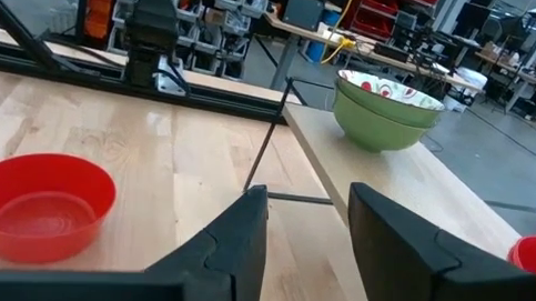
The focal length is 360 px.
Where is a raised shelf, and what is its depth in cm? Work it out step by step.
Pixel: (413, 196)
Edge pixels: (307, 158), (511, 226)
Apparent size = √((511 - 307)² + (226 - 158)²) = 215 px
Actual size ≈ 21.8 cm
Distance from the camera = focal length · actual size / apparent size = 360 · 21.8 / 215 = 36.5 cm
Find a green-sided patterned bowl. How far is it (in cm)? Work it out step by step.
Pixel: (390, 110)
Edge pixels: (339, 76), (435, 119)
Apparent size = √((435 - 339)² + (119 - 76)²) = 105 px
Actual size ≈ 10.1 cm
Distance from the camera = focal length · actual size / apparent size = 360 · 10.1 / 105 = 34.6 cm
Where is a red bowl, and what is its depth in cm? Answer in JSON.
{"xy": [41, 207], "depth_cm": 36.6}
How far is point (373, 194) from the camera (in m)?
0.096
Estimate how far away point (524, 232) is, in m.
2.377
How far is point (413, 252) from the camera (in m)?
0.065
